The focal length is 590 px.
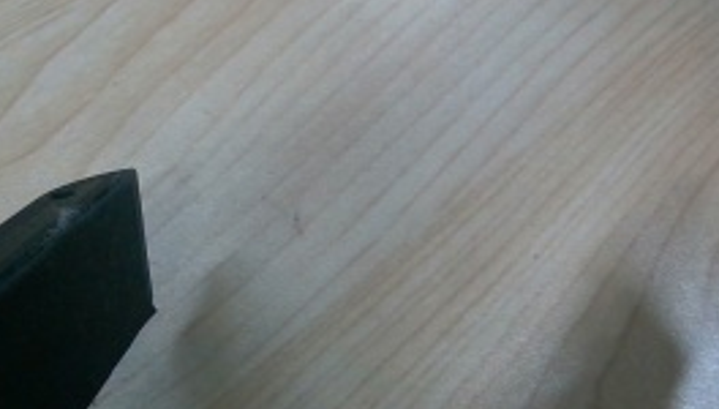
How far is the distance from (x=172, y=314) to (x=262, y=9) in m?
0.067

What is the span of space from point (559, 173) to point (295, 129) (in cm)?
5.3

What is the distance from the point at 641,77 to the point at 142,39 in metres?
0.106

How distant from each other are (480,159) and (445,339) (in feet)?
0.116

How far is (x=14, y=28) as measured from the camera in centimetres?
12.9

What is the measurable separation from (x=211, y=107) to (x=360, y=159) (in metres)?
0.033

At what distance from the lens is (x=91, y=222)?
0.075 m

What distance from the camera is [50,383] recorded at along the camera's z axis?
2.68 inches

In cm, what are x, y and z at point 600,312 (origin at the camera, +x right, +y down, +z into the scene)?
(4.3, 1.9, 10.5)

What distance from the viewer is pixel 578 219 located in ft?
0.363

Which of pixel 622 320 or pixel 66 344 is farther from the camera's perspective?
pixel 622 320

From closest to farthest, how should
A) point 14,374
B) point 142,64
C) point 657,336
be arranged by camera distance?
point 14,374
point 657,336
point 142,64

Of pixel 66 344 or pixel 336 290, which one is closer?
pixel 66 344

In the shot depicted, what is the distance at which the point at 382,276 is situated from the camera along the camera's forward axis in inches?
4.28

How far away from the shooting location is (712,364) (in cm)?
10.1

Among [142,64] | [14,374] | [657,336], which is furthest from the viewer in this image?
[142,64]

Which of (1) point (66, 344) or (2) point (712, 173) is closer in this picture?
(1) point (66, 344)

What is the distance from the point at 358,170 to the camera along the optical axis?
11.5 cm

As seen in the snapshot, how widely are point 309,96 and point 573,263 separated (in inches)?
2.40

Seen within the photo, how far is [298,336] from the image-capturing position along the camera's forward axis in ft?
0.347

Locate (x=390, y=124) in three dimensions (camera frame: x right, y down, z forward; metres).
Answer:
(0.006, -0.016, 0.118)

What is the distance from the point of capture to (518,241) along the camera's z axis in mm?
110

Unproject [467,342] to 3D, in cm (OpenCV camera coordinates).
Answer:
(1.9, 2.4, 10.4)
